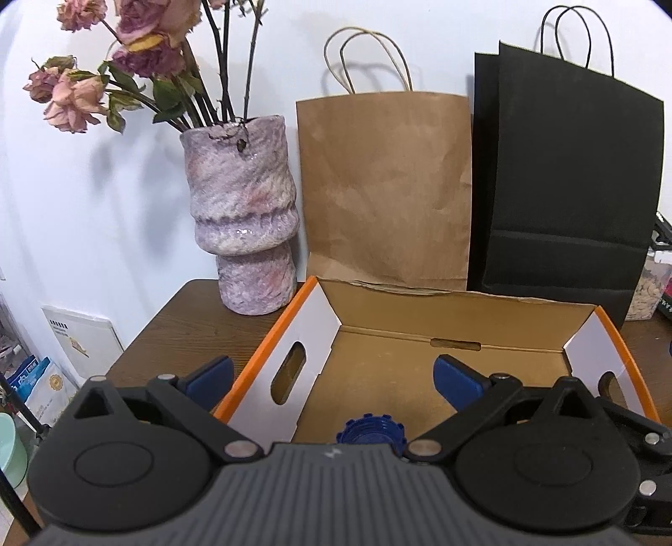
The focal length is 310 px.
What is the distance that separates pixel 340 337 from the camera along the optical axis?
0.341 meters

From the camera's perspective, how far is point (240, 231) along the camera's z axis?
319 mm

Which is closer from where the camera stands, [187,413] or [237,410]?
[187,413]

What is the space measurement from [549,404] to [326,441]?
198 mm

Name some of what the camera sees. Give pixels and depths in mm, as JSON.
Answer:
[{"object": "dark wooden table", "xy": [168, 328], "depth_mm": 370}]

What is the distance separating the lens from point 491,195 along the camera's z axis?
281 millimetres

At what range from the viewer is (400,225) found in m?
0.339

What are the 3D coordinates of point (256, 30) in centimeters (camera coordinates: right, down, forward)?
(-6.4, -20.8, 19.3)

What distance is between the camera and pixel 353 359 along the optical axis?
0.313 meters

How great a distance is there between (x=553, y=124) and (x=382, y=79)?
0.681 feet

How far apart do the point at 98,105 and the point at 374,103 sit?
11.55 inches

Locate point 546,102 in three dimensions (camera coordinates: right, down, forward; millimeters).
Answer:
(208, -174, 217)

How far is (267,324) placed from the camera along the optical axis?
0.375 metres

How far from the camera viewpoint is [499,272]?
1.001 ft

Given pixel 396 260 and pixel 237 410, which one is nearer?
pixel 237 410

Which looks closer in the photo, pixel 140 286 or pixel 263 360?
pixel 263 360

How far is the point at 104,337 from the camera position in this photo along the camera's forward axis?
2.186 feet

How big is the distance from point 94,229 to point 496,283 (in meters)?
0.716
